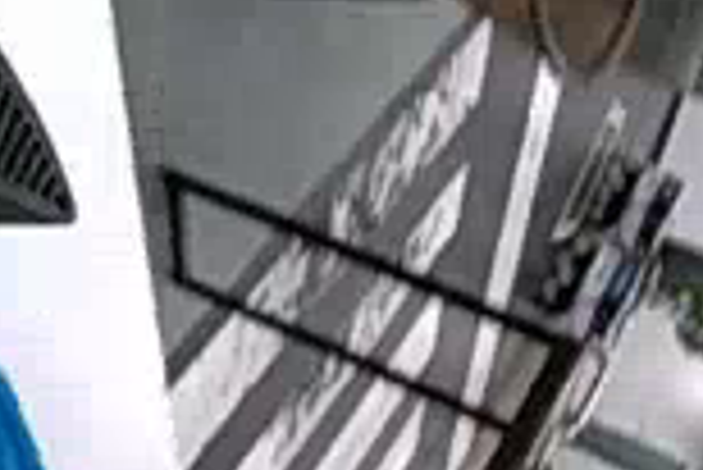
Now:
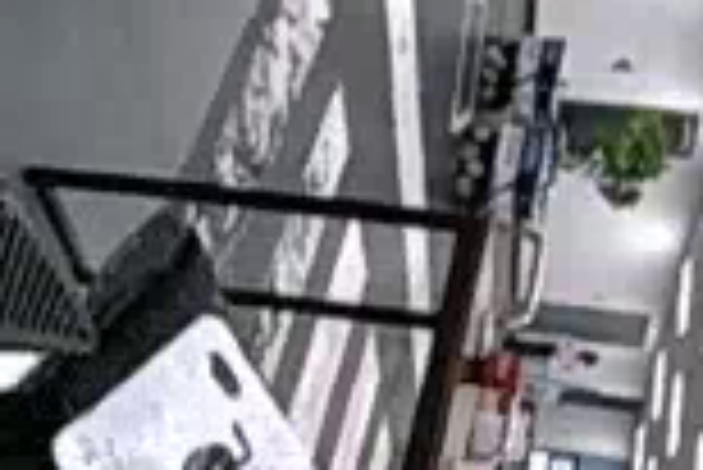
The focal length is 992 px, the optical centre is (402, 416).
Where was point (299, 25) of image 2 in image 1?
[448, 101]
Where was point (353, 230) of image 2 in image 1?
[434, 305]
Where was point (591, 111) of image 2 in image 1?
[690, 257]
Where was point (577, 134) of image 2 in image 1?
[671, 273]
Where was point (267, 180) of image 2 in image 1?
[373, 236]
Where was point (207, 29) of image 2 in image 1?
[365, 85]
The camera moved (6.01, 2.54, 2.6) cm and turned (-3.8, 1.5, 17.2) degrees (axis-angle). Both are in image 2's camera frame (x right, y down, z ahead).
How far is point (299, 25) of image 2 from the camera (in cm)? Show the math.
Same point in image 1: (448, 101)
Lens distortion: small
With the camera's turn undone = (448, 101) rotated by (3.8, -1.5, -17.2) degrees = (316, 32)
Parallax in x = 316 − 299 = 17 px
Pixels from centre = 316 − 402 = -86 px
Depth = (focal length × move right − pixels from centre × move ahead) ÷ parallax = (992 × 6.01 − (-86) × 2.6) ÷ 17 = (5961.92 − (-223.6)) ÷ 17 = 6185.52 ÷ 17 = 363.9 cm
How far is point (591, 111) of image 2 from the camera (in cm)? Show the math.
Same point in image 1: (690, 257)
Lens distortion: small
With the camera's turn undone = (690, 257) rotated by (3.8, -1.5, -17.2) degrees = (597, 116)
Parallax in x = 597 − 591 = 6 px, too small to triangulate
Estimated depth ≈ 928.1 cm
